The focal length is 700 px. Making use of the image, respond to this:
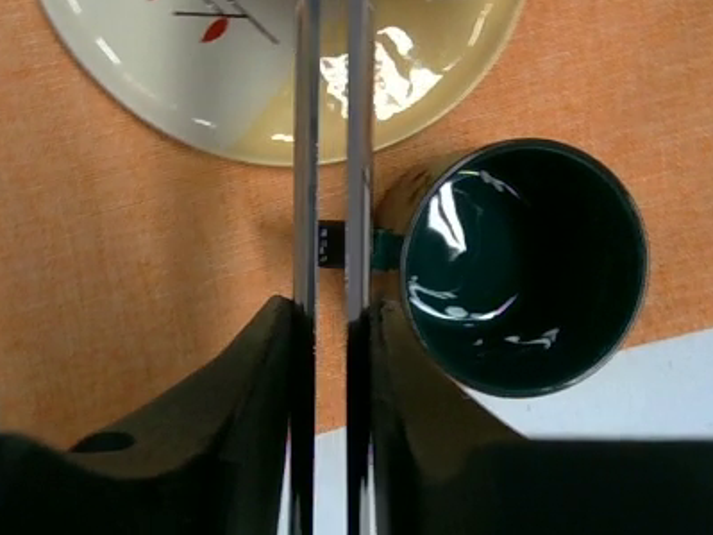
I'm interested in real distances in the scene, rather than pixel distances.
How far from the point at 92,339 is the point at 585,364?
200 millimetres

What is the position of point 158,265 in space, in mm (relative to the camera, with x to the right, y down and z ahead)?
(-85, -1, 300)

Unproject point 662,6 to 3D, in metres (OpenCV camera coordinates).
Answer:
(0.137, -0.117, 0.305)

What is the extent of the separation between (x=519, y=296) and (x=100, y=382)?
0.611 ft

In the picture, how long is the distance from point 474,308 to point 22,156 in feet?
0.658

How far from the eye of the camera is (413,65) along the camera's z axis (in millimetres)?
295

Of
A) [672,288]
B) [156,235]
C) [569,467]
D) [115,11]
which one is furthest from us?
[672,288]

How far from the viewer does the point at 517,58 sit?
0.307m

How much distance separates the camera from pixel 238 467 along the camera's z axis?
0.236 ft

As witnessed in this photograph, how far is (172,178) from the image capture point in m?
0.295

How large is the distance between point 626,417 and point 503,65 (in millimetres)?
187

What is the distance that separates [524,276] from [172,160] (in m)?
0.162

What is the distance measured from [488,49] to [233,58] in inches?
4.28

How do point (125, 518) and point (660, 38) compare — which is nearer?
point (125, 518)

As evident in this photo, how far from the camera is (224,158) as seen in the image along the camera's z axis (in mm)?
296

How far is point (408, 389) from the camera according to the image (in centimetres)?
9.6

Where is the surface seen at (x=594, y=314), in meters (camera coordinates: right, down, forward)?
(0.089, 0.017, 0.262)

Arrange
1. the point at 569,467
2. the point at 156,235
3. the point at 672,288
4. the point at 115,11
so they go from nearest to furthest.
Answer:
the point at 569,467
the point at 115,11
the point at 156,235
the point at 672,288

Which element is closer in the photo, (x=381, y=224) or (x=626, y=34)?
(x=381, y=224)

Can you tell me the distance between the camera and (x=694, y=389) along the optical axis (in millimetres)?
360

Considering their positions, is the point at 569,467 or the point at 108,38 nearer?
the point at 569,467

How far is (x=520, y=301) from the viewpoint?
0.312 m

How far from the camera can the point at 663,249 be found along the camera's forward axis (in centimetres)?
32.1
